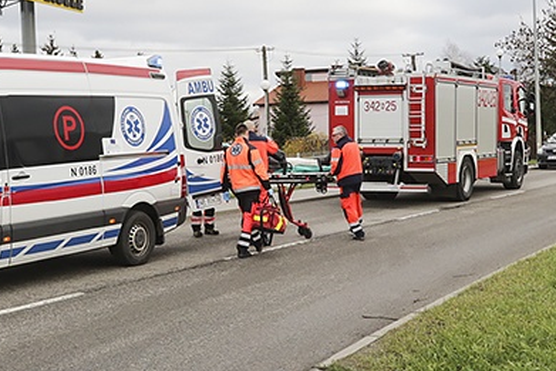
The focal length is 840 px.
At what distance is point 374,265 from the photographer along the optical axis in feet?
35.8

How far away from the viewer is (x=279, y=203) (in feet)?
46.3

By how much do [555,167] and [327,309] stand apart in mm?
29156

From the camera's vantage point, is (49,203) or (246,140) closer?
(49,203)

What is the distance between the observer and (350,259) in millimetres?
11405

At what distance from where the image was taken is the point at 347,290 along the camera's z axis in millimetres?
9243

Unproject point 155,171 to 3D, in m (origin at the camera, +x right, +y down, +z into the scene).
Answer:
(-1.67, -0.20, 11.47)

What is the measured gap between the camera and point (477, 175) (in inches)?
806

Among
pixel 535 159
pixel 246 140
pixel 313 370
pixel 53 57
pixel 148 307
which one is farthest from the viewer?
pixel 535 159

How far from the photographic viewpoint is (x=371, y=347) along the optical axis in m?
6.39

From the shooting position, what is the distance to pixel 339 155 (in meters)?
13.9

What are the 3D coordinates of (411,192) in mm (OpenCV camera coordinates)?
(3194, 168, 20006)

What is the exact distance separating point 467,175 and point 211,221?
303 inches

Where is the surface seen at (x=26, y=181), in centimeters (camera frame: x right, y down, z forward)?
(-283, -5, 940)

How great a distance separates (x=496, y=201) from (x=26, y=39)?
1916cm

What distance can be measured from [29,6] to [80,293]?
2468cm

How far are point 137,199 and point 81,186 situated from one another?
1.05 m

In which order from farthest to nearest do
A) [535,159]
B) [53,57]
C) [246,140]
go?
1. [535,159]
2. [246,140]
3. [53,57]

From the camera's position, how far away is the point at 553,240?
1271cm

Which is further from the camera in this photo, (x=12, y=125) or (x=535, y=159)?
(x=535, y=159)

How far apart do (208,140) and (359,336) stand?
31.1 feet

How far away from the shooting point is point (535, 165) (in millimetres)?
38001

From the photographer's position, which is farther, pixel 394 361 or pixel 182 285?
pixel 182 285
